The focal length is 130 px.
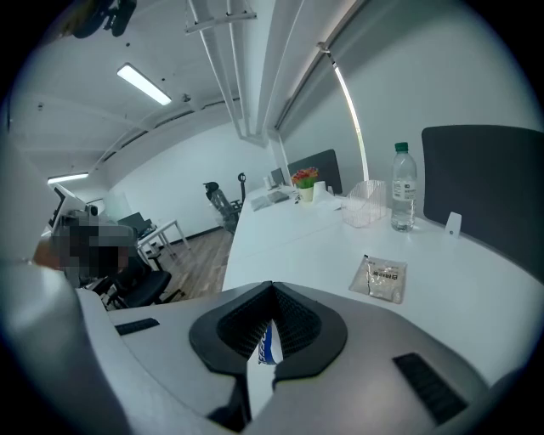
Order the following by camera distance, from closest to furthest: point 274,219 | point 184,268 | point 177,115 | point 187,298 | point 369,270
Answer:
point 369,270 → point 274,219 → point 187,298 → point 184,268 → point 177,115

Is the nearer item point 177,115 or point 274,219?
point 274,219

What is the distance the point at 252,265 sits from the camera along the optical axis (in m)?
0.34

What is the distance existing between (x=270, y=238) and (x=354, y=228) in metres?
0.28

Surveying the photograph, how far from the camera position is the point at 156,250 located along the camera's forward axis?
3.06 meters

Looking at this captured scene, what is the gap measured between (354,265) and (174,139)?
4.07 meters

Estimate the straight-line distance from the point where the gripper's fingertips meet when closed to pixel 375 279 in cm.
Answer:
21.0

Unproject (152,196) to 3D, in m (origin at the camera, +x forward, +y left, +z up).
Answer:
(2.714, 3.228, 0.638)

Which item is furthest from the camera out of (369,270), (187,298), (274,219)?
(187,298)

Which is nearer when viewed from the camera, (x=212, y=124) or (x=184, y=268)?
(x=184, y=268)

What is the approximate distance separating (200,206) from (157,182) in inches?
54.88

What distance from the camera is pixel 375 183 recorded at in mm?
361

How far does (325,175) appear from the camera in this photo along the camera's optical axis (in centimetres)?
66.8

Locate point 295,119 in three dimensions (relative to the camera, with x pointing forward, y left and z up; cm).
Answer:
(134.7, -29.0, 125.4)

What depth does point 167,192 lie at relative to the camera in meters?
2.78

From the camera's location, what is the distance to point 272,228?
0.54 meters

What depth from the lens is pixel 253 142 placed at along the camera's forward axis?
9.350 ft

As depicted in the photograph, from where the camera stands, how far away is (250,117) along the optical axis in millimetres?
2153

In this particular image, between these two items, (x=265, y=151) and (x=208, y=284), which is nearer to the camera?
(x=208, y=284)

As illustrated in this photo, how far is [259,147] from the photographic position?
2.90 metres

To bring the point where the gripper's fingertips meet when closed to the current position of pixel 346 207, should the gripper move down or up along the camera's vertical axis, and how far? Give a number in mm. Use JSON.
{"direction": "up", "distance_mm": 94}

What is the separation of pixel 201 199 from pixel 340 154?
3136 mm

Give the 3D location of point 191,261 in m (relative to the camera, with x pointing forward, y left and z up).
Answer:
(2.075, 1.468, -0.751)

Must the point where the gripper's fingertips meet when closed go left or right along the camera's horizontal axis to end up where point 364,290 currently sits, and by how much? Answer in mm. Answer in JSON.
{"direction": "right", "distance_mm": 162}

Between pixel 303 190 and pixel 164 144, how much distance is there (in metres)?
3.86

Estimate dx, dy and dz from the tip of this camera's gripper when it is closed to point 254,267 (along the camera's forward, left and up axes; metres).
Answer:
(0.226, 0.040, -0.073)

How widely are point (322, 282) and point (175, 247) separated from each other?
396.4 centimetres
